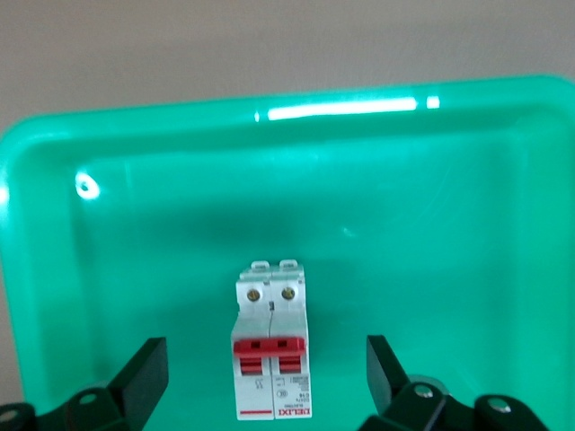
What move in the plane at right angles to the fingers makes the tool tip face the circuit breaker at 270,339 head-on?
0.1 inches to the right, 0.2 inches up
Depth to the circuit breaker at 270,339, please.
6.2 inches
